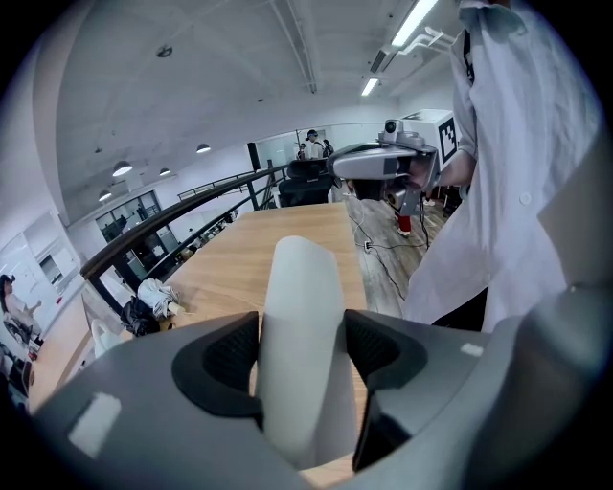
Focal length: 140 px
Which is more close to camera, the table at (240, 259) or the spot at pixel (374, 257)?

table at (240, 259)

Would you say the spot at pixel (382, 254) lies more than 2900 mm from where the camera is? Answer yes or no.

No

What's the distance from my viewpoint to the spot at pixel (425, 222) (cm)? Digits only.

199.3

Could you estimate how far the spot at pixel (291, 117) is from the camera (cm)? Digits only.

435.4

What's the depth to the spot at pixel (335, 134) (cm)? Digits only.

472.9

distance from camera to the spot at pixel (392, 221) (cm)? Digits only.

221.5

